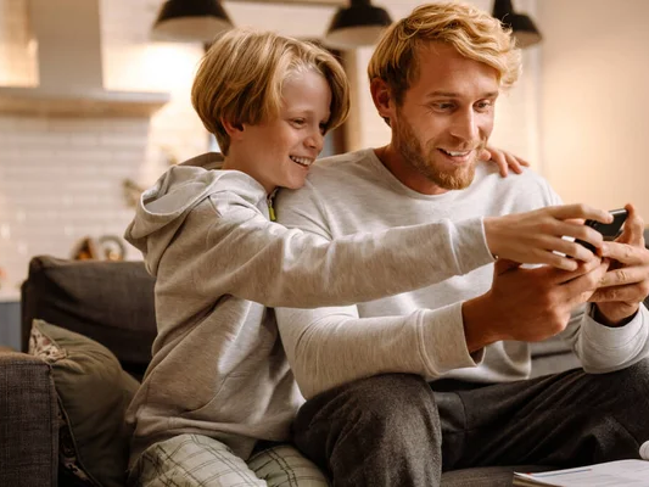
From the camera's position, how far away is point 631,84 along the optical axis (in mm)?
5956

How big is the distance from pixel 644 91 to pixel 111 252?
352cm

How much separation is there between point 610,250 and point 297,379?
570 mm

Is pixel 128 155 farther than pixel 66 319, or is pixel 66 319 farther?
pixel 128 155

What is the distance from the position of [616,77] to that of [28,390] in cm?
534

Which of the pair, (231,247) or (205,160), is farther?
(205,160)

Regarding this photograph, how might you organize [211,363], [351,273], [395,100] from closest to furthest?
1. [351,273]
2. [211,363]
3. [395,100]

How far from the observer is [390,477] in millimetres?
1350

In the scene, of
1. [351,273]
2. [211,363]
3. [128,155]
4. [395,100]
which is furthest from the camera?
[128,155]

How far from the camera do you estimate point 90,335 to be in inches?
88.0

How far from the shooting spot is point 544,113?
22.5 ft

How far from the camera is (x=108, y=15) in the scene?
562 centimetres

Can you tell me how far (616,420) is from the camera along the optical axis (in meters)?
1.61

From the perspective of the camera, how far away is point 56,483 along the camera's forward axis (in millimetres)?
1574

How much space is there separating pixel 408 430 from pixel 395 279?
0.24 meters

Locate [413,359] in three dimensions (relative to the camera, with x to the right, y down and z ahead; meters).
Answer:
(0.14, 0.18, 1.42)

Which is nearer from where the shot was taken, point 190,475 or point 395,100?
point 190,475

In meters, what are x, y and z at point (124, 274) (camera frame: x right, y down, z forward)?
(-0.51, 0.08, 2.31)

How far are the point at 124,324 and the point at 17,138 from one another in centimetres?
348

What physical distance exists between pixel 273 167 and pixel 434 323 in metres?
0.51

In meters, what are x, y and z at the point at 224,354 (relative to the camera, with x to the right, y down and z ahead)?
(-0.18, 0.20, 1.61)

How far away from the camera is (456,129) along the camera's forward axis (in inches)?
73.3

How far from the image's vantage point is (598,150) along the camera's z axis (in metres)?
6.28
